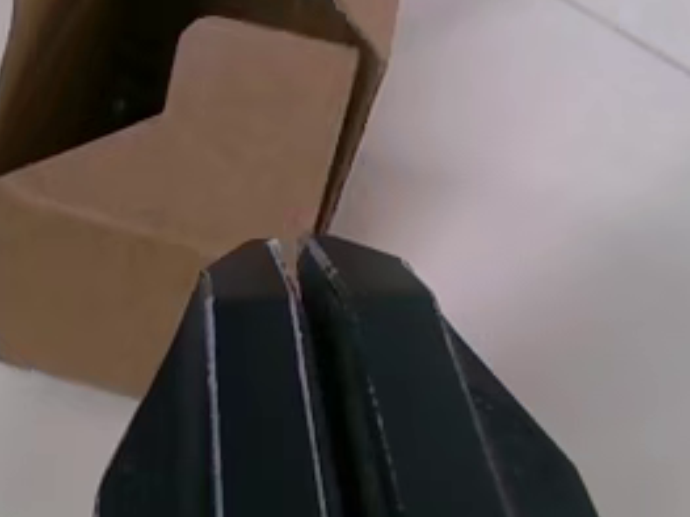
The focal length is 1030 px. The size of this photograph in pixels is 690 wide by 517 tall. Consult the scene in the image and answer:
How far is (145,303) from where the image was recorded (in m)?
0.208

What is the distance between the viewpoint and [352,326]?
0.244 ft

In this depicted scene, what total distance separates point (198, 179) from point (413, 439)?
13.2cm

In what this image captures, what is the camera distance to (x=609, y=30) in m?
0.355

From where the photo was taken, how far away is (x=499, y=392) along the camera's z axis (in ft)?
0.240

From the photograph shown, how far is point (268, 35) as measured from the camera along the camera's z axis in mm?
189

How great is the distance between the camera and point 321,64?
0.627 ft

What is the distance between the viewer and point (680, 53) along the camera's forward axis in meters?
0.348

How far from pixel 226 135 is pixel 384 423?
0.131 m

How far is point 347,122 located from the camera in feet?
0.664

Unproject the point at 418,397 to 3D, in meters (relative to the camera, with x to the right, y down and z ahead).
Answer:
(0.005, 0.009, 0.070)

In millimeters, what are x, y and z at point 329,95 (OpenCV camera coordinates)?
(-3, -30, 192)

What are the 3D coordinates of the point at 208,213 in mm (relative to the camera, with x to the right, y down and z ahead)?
(-26, -8, 193)

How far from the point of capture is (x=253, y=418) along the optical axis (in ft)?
0.219
